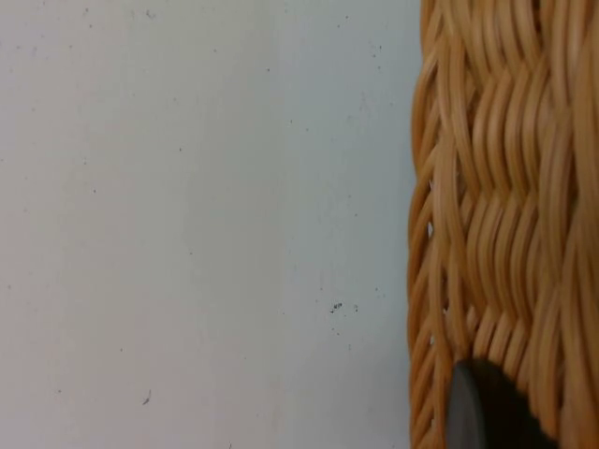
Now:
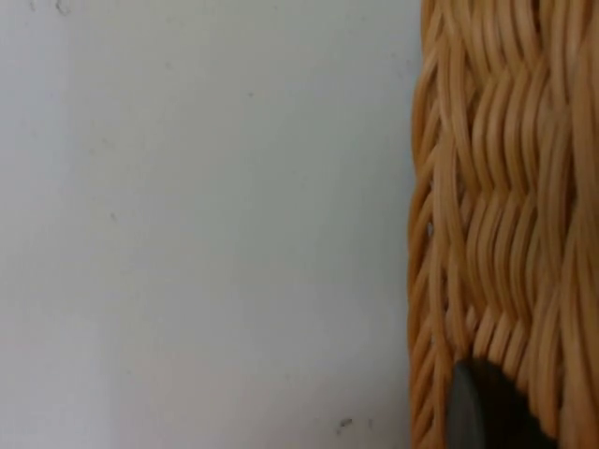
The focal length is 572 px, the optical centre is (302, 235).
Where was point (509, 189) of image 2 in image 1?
moved
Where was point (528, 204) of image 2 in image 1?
moved
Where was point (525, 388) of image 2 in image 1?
on the gripper
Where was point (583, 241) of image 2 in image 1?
on the gripper
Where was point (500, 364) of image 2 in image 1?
on the gripper
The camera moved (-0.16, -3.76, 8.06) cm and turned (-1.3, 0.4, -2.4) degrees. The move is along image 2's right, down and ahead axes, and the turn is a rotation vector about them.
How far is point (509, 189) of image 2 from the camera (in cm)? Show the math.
Same point in image 1: it moved, so can't triangulate
Depth by eye ≈ 11.4 cm
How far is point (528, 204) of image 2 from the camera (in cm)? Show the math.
Same point in image 1: it moved, so can't triangulate
Depth by eye ≈ 10.9 cm
